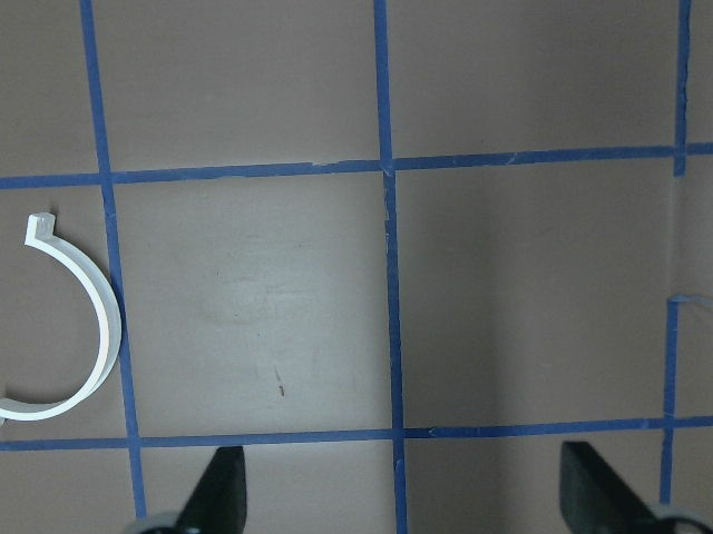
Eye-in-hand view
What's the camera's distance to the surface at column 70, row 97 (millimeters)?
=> 430 millimeters
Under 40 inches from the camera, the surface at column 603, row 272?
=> yep
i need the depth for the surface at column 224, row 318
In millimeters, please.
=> 454 millimeters
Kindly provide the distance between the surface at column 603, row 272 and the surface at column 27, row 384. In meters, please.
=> 0.520 meters
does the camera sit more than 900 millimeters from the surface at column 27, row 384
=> nope
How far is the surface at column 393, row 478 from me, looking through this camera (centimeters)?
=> 47.3 centimeters
